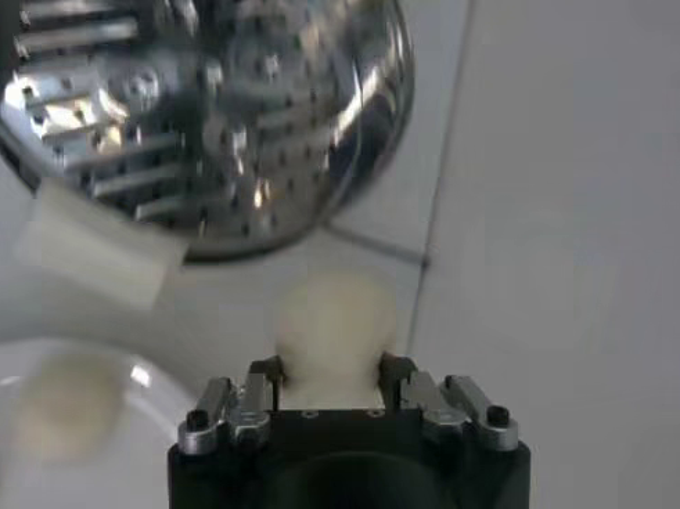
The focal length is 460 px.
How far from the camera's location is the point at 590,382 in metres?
0.653

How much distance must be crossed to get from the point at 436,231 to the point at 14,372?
1.562 feet

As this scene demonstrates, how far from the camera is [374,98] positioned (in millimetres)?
358

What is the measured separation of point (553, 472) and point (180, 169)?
586 millimetres

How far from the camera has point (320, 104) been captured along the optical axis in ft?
1.241

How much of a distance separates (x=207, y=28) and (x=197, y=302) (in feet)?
0.823

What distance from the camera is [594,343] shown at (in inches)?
26.45

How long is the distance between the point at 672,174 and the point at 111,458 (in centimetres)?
95.3

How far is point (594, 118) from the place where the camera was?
0.774 meters

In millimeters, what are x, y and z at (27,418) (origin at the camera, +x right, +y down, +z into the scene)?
(-265, 139, 364)

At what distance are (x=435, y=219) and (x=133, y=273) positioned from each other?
423 millimetres

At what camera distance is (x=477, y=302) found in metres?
0.598

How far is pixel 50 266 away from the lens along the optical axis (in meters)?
0.239

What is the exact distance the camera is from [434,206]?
1.978ft

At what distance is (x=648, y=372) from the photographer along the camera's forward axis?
2.309 ft

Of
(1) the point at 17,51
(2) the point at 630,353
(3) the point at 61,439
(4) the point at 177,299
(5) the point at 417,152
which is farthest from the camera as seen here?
(2) the point at 630,353

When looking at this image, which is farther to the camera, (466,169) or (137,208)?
(466,169)

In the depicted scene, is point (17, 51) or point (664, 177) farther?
point (664, 177)

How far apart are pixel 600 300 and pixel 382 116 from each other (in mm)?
524

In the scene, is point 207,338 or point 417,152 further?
point 417,152

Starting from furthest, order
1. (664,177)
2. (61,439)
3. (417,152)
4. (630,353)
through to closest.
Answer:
1. (664,177)
2. (630,353)
3. (417,152)
4. (61,439)

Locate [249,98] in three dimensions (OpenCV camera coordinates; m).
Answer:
(-0.071, -0.122, 0.356)

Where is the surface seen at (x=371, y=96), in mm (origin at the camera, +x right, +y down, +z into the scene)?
(24, -124, 362)
